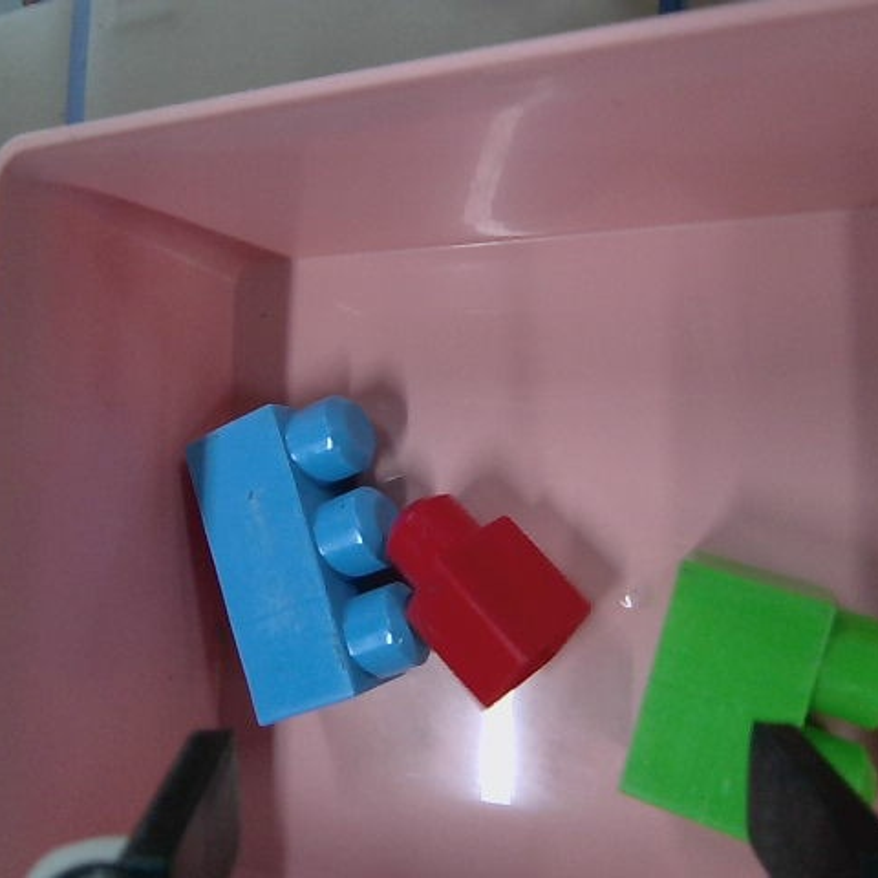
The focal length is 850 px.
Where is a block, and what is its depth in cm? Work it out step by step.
Location: (297, 540)
Edges: (269, 407), (348, 698)
Size in pixels = √((348 - 269)² + (698 - 407)²) = 302 px
Real size ≈ 9.4 cm
Distance from the camera = focal length × real size / size in pixels = 850 × 9.4 / 302 = 26.5 cm
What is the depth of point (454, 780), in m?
0.277
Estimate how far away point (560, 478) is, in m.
0.269
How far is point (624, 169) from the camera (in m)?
0.222
